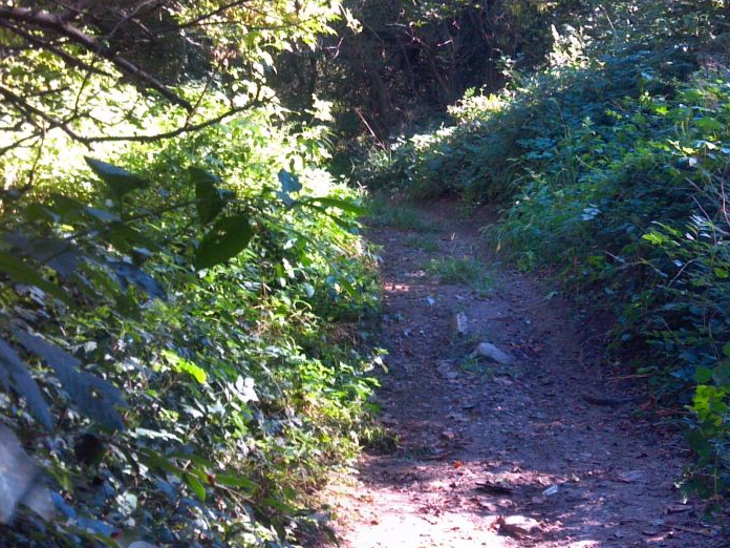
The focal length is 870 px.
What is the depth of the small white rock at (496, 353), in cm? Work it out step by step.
Opposite edges: (476, 346), (513, 361)
True size ≈ 35.0 cm
Size in pixels = √((513 - 476)² + (361 - 346)²) = 40 px
Distance = focal length · true size / size in pixels = 870 · 35.0 / 40 = 761.2 cm
